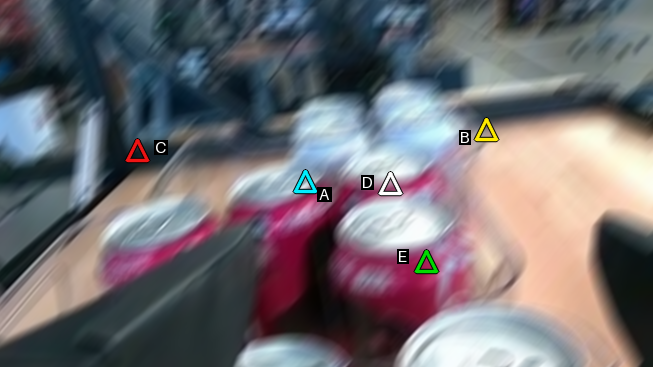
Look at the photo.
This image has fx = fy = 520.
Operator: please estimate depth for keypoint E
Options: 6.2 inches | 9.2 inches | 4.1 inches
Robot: 9.2 inches
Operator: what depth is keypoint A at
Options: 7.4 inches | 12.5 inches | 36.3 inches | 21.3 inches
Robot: 12.5 inches
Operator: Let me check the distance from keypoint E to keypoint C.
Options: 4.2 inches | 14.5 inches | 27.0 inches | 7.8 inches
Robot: 27.0 inches
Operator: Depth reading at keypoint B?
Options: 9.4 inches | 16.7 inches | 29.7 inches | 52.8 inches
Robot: 29.7 inches
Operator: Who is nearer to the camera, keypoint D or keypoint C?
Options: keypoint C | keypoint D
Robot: keypoint D
